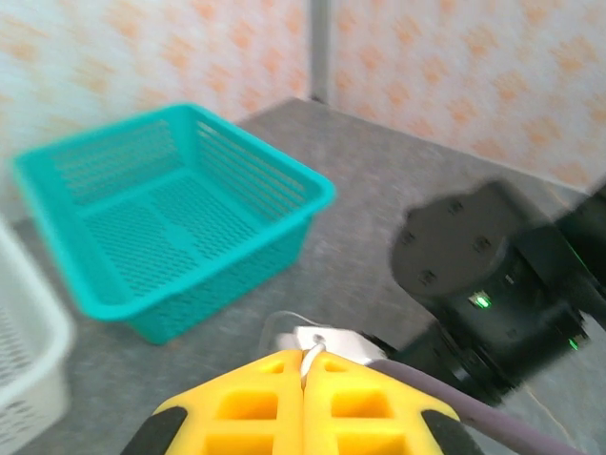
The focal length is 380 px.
For this image, determine the depth of the teal basket at [227, 167].
Answer: About 53.9 centimeters.
How far does pixel [562, 378] lie from the point of view of this shot?
Answer: About 34.4 centimeters.
Find the difference in distance from the camera, pixel [151, 55] versus pixel [174, 324].
Answer: About 22.7 centimeters.
Is pixel [572, 394] nearer than 22 centimeters to the camera or not?
Answer: No.
